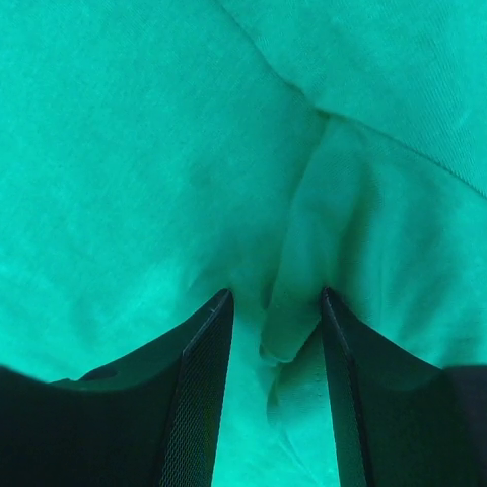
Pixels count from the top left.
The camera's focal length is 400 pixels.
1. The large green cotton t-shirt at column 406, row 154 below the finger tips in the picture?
no
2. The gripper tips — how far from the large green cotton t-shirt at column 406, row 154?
7 cm
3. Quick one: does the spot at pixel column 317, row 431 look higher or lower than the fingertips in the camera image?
lower
